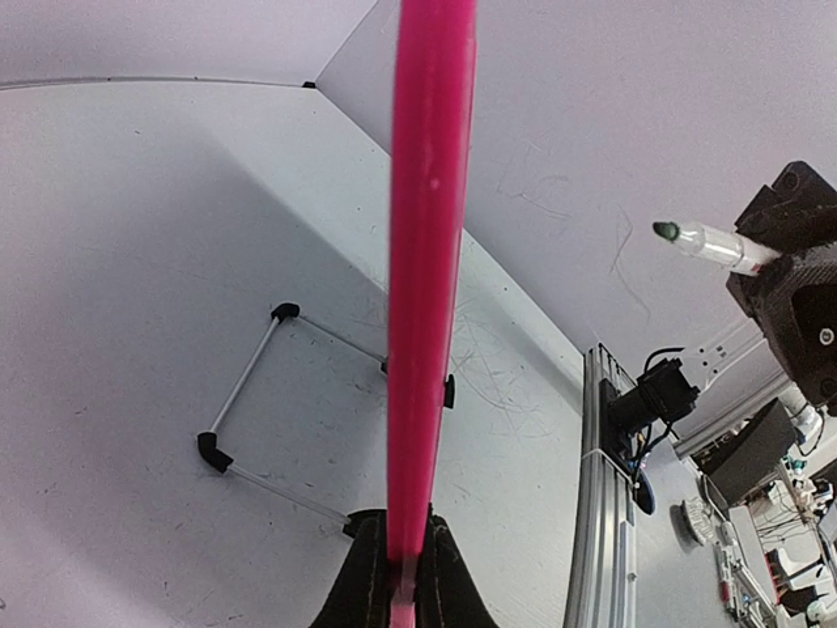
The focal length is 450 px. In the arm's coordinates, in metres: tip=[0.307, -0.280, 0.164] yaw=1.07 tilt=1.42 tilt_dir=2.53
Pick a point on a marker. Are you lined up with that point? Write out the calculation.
Marker: at (742, 255)
Where the gripper would land if it went straight down: (210, 617)
Error right in the picture ≈ 0.033 m
Error up in the picture ≈ 0.034 m
Picture right, in the arm's axes = (cos(yaw), sin(yaw)) = (cos(1.07), sin(1.07)) = (0.480, 0.877)
Picture up, in the arm's axes = (-sin(yaw), cos(yaw)) = (-0.877, 0.480)
Move = error right * picture right + error up * picture up = 0.033 * (0.480, 0.877) + 0.034 * (-0.877, 0.480) = (-0.014, 0.045) m
Goal = tip + move = (0.307, -0.280) + (-0.014, 0.045) = (0.293, -0.235) m
Length of the move = sqrt((-0.014)^2 + 0.045^2) = 0.047 m
Lined up (within 0.02 m)? 0.047 >= 0.02, so no
